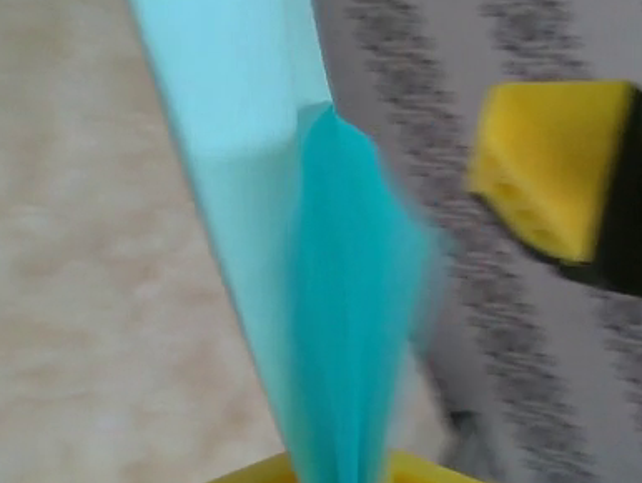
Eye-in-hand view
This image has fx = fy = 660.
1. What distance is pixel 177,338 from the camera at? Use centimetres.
41.6
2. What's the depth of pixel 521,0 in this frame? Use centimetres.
59.2
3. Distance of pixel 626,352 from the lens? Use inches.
25.8
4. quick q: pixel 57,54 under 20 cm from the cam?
no
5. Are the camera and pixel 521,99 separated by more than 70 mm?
yes
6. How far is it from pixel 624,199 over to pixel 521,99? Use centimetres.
4.8
